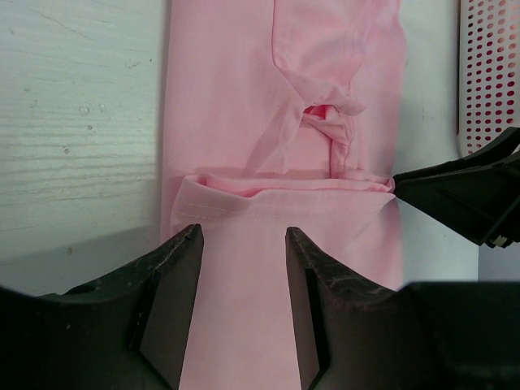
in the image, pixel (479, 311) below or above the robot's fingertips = below
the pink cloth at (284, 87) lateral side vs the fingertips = right
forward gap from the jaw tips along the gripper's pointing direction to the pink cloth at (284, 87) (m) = 0.108
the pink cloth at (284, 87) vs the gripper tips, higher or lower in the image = higher
